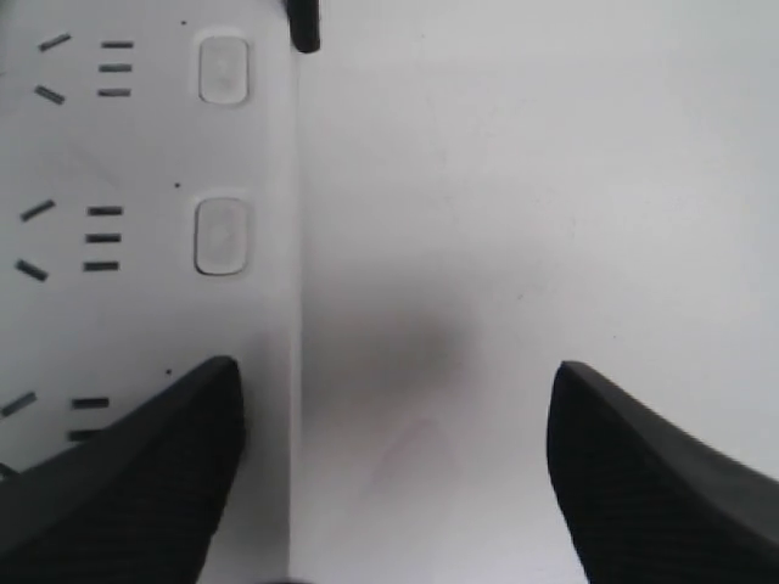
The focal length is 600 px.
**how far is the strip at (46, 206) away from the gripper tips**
around 8.9cm

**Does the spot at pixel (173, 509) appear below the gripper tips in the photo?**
yes

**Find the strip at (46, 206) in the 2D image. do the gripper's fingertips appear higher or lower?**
lower

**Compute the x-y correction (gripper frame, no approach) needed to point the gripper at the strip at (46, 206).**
left: 7.5cm, then up: 4.0cm

